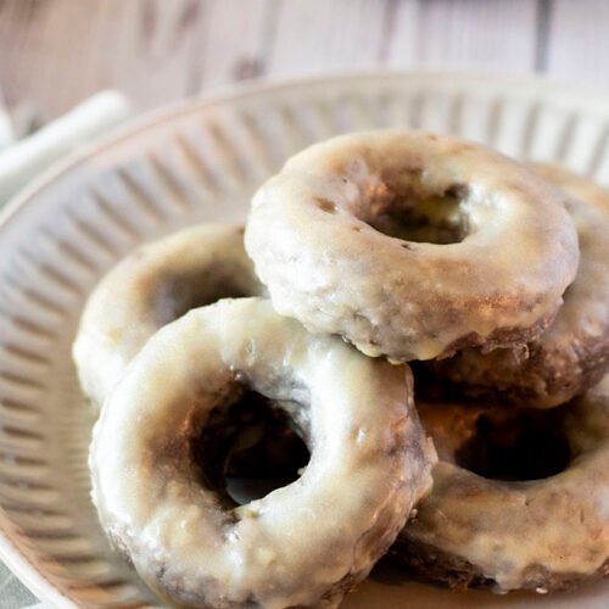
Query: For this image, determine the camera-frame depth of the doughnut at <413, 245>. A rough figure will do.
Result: roughly 32 cm
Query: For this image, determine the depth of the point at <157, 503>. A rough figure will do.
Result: roughly 32 cm
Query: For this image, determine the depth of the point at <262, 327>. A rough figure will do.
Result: roughly 33 cm
